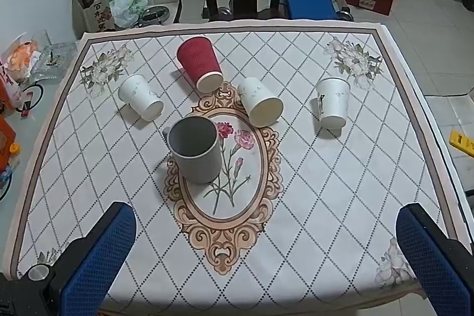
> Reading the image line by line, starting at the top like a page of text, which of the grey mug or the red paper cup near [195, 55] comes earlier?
the red paper cup
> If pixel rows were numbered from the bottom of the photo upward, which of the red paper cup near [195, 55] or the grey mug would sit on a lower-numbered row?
the grey mug
